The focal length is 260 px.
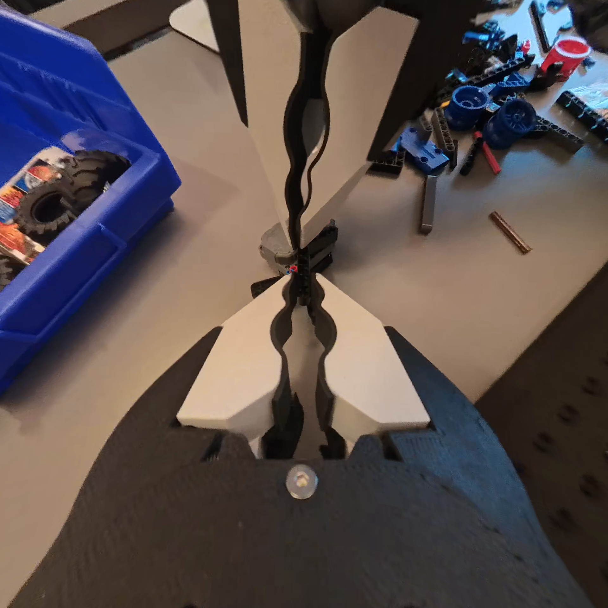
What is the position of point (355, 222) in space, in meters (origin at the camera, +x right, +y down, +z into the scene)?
(0.042, -0.066, 0.207)

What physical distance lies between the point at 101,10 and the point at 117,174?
0.367 m

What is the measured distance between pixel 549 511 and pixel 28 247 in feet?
1.246

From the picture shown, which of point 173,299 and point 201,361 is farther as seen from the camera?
point 173,299

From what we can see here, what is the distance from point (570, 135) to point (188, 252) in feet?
1.101

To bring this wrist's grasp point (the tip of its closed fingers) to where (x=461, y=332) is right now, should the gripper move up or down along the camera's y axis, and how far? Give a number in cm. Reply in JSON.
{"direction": "down", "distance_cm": 3.5}

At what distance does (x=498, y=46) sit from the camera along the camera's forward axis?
10.32 inches

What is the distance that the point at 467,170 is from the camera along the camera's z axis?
0.212 metres

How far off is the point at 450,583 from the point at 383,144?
12.2 cm

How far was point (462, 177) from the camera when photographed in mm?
218

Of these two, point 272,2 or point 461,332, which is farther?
point 461,332

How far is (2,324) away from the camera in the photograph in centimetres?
13.6

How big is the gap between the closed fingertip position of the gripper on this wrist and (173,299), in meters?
0.105

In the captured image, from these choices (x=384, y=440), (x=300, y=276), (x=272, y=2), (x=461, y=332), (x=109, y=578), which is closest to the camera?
(x=109, y=578)

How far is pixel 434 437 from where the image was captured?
6.0 centimetres

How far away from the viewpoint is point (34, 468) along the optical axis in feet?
0.508

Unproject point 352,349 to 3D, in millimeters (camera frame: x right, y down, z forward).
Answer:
(16, 15, 84)

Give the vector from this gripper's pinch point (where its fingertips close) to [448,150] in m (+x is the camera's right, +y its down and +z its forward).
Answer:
(0.123, -0.116, 0.067)

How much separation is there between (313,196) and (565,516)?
19.2 centimetres

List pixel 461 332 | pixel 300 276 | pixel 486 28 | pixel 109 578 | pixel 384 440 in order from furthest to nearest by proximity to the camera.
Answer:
pixel 486 28
pixel 461 332
pixel 300 276
pixel 384 440
pixel 109 578

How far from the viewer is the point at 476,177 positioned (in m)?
0.217

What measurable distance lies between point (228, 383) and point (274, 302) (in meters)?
0.043

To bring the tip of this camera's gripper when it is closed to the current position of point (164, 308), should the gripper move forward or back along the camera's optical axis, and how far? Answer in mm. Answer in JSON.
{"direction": "forward", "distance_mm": 36}

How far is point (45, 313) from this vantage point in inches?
6.00

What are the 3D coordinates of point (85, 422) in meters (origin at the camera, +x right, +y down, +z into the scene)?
(-0.139, 0.076, 0.163)

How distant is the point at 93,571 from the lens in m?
0.039
